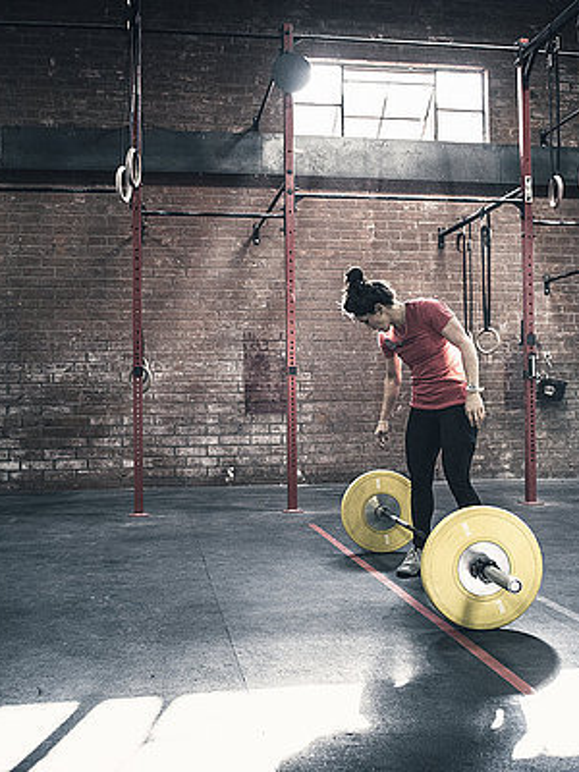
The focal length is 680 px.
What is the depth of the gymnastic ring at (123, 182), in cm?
490.0
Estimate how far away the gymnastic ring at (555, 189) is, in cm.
563.7
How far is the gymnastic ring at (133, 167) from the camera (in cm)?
499.6
